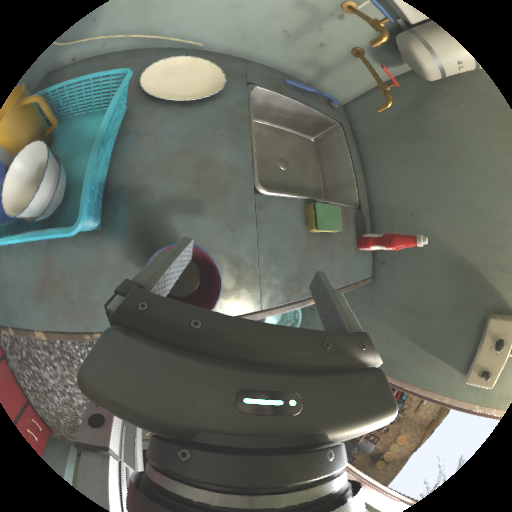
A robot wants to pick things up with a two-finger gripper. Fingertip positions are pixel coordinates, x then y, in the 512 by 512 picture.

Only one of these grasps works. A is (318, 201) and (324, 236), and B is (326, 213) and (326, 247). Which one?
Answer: A

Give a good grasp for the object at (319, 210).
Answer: [[321, 201], [326, 236]]

